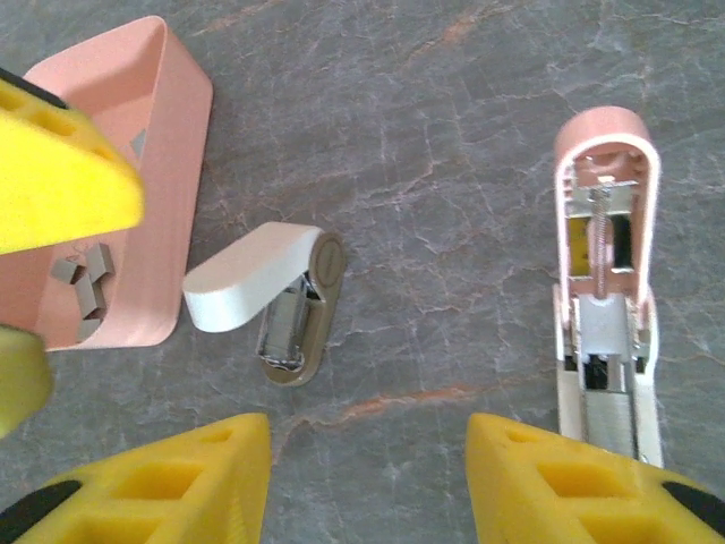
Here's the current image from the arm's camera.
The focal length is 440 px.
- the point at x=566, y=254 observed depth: 123 mm
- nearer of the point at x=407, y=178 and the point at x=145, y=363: the point at x=407, y=178
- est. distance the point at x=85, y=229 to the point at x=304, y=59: 166 mm
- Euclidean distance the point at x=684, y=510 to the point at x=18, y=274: 326 mm
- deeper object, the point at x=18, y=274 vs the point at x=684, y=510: the point at x=18, y=274
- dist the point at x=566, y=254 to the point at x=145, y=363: 208 mm
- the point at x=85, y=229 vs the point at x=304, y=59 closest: the point at x=85, y=229
